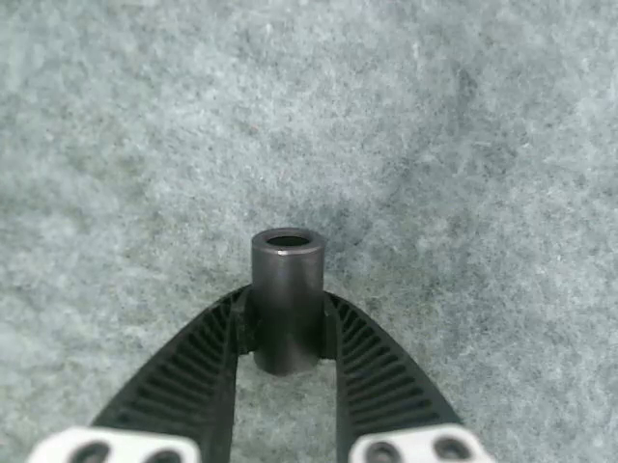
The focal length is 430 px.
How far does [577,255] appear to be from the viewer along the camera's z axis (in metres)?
0.155

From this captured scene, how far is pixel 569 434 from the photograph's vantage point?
0.153 metres

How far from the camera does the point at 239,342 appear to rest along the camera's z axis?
0.109m

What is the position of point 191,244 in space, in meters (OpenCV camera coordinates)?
(-0.038, 0.004, 0.132)

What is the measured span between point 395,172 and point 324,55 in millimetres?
44

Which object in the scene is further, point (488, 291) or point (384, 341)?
point (488, 291)

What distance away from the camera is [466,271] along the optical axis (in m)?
0.148

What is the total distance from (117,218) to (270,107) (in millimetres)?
57

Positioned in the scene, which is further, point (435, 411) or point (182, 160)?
point (182, 160)

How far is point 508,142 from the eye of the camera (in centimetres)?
15.2

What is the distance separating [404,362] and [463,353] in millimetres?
60

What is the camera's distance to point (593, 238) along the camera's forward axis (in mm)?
157

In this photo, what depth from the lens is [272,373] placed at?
0.116m

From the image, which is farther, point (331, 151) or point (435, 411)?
point (331, 151)

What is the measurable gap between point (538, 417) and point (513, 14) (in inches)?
5.53

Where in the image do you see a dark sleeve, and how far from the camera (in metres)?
(287, 281), 0.109 metres

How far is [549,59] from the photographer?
0.156 m

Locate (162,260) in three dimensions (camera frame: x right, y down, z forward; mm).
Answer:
(-47, 9, 130)
